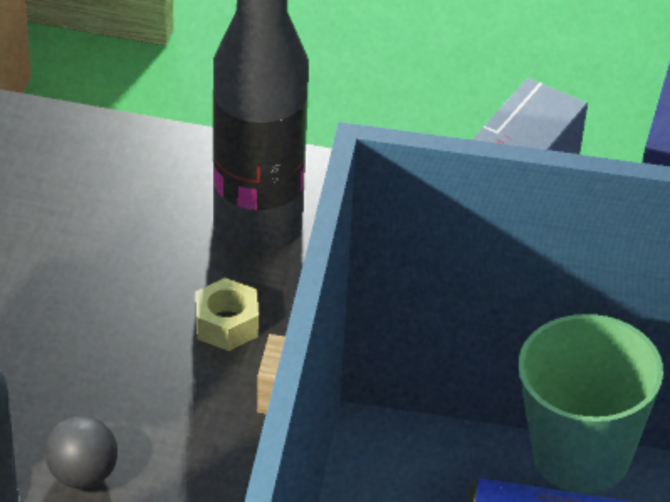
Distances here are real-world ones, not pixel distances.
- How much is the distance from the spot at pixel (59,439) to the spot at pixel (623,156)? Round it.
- roughly 150 cm
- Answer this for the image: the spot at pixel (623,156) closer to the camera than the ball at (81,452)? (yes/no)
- no
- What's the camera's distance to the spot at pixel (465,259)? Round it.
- roughly 126 cm
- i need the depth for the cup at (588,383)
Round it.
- roughly 127 cm
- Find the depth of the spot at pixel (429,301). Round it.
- roughly 129 cm
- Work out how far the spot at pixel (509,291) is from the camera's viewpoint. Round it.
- roughly 127 cm
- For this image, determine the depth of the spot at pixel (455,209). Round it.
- roughly 123 cm
